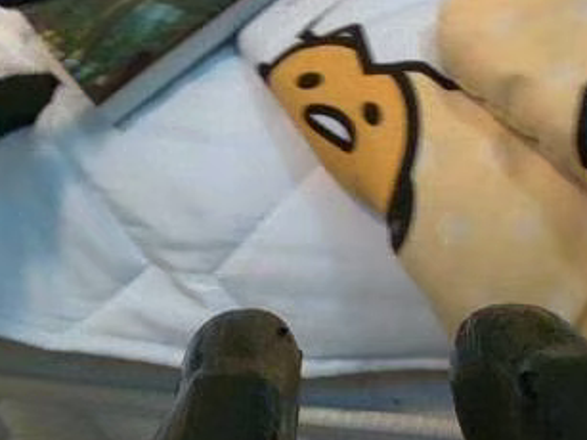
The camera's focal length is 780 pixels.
Depth reading at pixel (391, 178)? I need it in metres. 0.281 meters
Estimate how far pixel (65, 379) lies from pixel (69, 410) in the physical scene. I need it in metres. 0.030 meters
For this image, determine the depth of pixel (316, 289). I need it in metres. 0.321 meters
